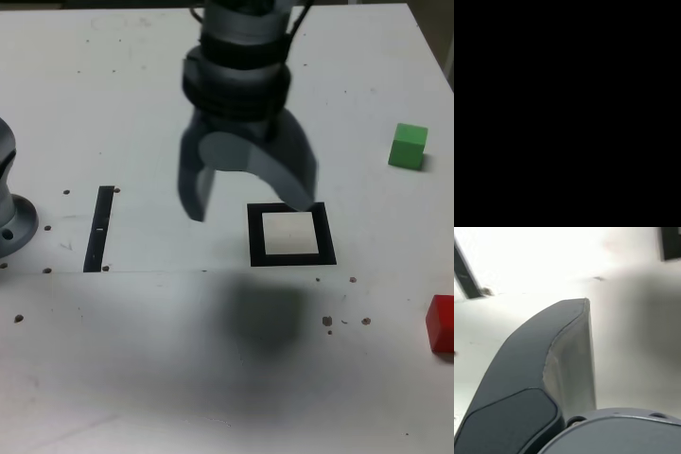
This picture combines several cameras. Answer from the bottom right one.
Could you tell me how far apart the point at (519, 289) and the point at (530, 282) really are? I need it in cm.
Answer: My estimate is 1.5 cm.
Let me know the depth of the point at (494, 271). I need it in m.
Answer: Looks like 0.249 m.
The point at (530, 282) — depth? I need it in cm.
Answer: That's 24.8 cm.
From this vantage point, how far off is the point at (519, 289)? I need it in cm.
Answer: Around 25.5 cm.
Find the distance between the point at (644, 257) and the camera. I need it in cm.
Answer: That's 21.1 cm.
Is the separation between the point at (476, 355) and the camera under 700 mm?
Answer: yes
